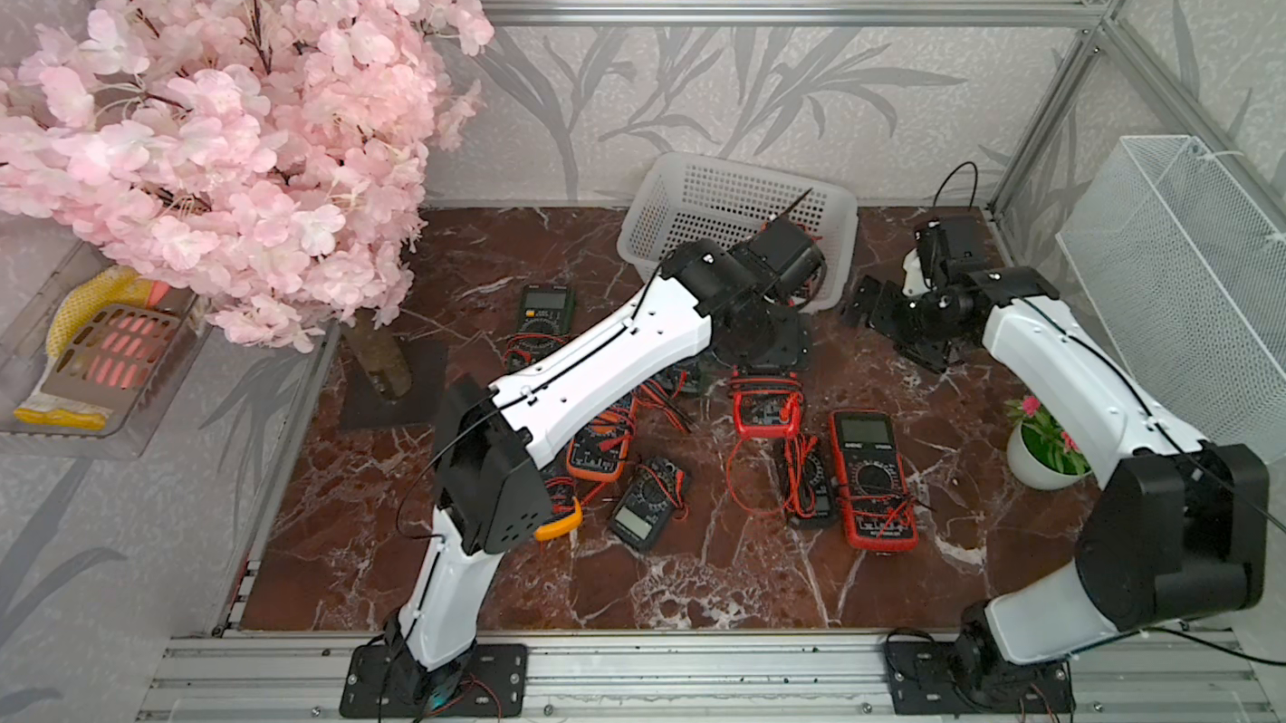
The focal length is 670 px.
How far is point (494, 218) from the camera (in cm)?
122.6
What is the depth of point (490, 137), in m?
1.163
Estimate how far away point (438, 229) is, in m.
1.202
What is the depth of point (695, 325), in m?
0.540
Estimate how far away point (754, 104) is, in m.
1.117
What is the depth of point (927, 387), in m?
0.997
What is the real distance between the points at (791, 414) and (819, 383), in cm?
28.4
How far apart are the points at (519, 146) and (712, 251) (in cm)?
68.7
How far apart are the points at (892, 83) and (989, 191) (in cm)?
33.3
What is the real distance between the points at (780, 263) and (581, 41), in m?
0.581
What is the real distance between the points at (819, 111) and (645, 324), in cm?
72.6
